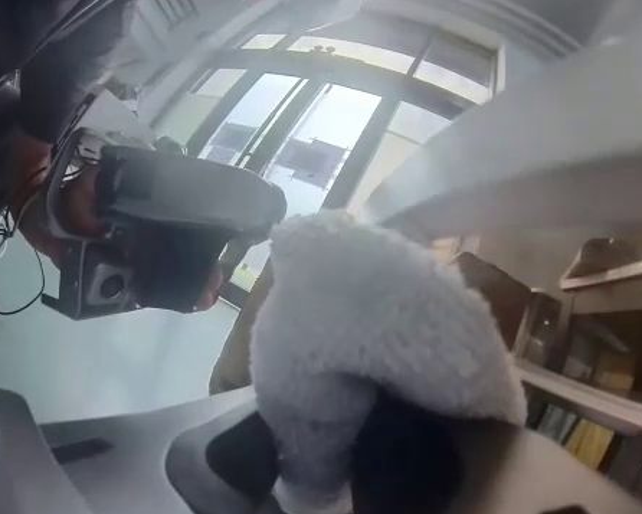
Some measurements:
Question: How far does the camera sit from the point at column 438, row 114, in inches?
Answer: approximately 63.3 in

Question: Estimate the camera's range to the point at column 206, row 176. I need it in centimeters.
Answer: approximately 8.1 cm

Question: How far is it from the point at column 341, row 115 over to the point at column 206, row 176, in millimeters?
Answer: approximately 2180 mm

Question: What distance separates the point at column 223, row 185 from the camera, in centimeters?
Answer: approximately 8.3 cm

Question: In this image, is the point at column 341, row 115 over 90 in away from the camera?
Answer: no

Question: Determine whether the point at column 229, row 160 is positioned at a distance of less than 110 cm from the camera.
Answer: no

